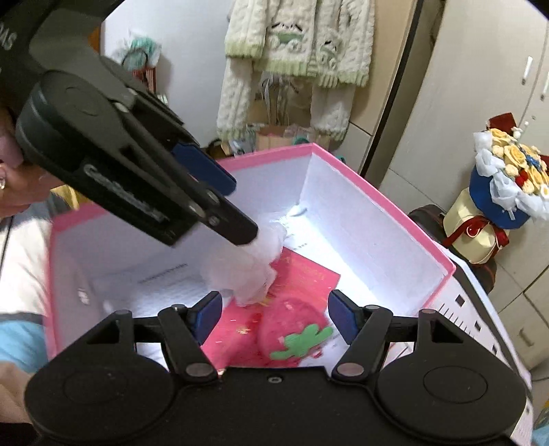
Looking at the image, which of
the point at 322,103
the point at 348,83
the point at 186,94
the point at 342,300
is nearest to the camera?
the point at 342,300

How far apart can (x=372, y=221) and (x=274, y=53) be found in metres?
0.745

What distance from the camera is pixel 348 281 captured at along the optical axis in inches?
11.40

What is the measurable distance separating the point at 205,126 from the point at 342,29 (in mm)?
1018

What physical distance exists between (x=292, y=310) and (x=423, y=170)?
815 millimetres

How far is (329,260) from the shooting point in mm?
306

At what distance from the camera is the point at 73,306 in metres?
0.150

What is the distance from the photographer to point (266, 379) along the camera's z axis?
0.055 meters

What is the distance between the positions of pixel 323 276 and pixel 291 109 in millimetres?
1233

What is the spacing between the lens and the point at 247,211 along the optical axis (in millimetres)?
297

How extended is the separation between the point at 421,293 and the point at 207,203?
21.4cm

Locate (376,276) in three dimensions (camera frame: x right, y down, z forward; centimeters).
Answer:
(11.4, 4.1, 26.7)

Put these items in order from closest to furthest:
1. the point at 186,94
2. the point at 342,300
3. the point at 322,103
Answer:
the point at 342,300 < the point at 322,103 < the point at 186,94

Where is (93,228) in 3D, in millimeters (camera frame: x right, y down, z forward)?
(-159, -10, 185)

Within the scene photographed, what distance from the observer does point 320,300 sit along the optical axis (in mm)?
265

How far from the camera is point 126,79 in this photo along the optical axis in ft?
0.402

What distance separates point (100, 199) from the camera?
2.94 inches

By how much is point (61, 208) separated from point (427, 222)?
1189 millimetres

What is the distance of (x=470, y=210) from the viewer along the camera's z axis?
516 mm

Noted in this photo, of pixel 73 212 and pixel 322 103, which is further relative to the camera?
pixel 322 103

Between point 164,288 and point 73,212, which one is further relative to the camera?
point 164,288

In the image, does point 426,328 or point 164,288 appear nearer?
point 426,328

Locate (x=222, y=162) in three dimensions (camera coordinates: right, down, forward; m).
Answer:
(-0.047, -0.072, 0.228)
